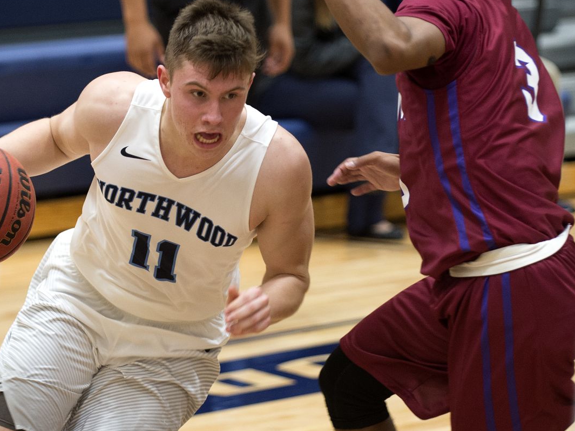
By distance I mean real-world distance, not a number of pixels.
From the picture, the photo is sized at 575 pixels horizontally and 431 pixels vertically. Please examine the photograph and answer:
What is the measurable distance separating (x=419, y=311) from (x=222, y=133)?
601 millimetres

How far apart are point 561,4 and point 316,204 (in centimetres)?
521

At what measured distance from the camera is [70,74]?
13.9m

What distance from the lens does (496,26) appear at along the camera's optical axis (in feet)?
18.7

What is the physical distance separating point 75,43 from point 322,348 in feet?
13.7

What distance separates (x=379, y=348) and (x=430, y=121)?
64 cm

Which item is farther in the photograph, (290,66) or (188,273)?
(290,66)

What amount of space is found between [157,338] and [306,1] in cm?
752

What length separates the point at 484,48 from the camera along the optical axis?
5.62 meters

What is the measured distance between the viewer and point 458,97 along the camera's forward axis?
5627 mm

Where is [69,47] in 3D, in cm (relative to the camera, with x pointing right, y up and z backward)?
(-112, 87, -1408)

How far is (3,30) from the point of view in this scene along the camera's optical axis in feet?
51.2

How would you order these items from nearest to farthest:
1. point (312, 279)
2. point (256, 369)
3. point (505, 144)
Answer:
point (505, 144) → point (256, 369) → point (312, 279)

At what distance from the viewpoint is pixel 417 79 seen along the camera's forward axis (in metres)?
5.67

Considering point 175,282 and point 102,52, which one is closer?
point 175,282

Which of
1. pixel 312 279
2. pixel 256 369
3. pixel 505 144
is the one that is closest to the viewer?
pixel 505 144

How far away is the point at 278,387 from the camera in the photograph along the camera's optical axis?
969cm

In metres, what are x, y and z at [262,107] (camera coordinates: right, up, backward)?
(-0.13, 0.58, -14.51)

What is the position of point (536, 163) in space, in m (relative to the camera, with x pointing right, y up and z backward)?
(0.52, 0.11, -5.71)

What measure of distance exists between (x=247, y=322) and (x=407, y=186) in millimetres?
589

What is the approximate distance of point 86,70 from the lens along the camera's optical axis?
13975 millimetres

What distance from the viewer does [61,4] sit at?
51.6 feet

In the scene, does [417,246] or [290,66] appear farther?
[290,66]
